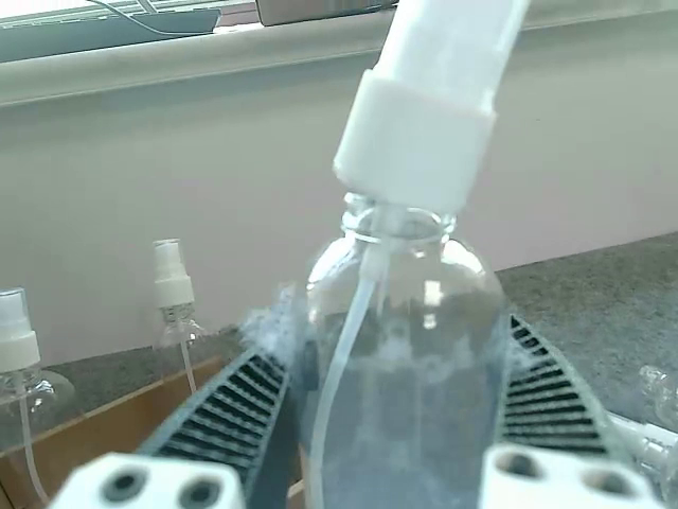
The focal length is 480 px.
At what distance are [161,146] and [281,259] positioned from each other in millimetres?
145

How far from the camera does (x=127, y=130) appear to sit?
397mm

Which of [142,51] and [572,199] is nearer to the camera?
[142,51]

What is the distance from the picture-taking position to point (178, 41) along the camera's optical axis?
0.362m

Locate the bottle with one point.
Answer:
[408, 350]

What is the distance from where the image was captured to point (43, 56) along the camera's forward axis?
13.92 inches

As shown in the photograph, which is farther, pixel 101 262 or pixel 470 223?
pixel 470 223

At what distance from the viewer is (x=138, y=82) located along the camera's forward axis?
0.369 meters

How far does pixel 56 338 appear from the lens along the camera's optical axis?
0.445 metres

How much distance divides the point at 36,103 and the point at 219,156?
0.144 metres

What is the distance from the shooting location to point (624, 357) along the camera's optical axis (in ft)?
1.151

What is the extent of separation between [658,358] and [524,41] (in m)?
0.289

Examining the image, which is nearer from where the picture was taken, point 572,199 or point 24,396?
point 24,396

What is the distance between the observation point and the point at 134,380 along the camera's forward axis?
41.8 centimetres

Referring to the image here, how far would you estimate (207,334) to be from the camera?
305 mm

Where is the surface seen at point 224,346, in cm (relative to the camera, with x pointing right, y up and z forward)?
(-10.8, -8.5, 44.8)

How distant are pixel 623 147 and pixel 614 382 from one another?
0.275 meters

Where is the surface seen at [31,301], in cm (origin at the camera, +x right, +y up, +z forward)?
(-27.5, -4.2, 42.9)
